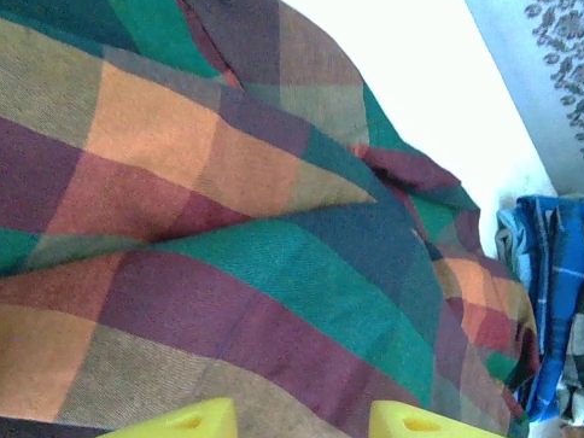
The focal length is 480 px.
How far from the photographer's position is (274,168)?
220 millimetres

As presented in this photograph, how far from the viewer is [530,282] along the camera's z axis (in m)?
0.454

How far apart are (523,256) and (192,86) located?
1.274 feet

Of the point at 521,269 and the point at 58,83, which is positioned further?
the point at 521,269

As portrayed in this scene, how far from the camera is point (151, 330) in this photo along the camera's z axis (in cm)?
15.6

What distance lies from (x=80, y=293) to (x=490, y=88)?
45.3 centimetres

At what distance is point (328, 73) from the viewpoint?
10.34 inches

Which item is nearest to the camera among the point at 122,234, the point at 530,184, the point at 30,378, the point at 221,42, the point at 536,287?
the point at 30,378

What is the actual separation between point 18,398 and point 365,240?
0.164 metres

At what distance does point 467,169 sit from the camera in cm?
44.7

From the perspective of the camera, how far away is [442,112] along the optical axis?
1.372 feet

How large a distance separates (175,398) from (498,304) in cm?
31.3

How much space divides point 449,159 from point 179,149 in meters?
0.300

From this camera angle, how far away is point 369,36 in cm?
35.2

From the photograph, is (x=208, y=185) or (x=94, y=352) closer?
(x=94, y=352)

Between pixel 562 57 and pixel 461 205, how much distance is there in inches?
8.76

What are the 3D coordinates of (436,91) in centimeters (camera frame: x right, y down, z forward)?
(12.4, -10.9, 41.3)

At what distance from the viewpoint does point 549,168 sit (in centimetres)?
61.3

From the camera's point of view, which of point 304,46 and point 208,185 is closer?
point 208,185

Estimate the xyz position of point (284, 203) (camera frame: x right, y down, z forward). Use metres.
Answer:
(-0.004, -0.007, 0.229)

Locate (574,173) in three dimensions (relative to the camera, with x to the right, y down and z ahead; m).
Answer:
(0.364, -0.059, 0.605)

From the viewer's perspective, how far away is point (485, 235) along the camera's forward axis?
1.537 feet

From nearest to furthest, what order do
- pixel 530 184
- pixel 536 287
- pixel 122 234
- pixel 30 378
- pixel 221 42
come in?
pixel 30 378, pixel 122 234, pixel 221 42, pixel 536 287, pixel 530 184
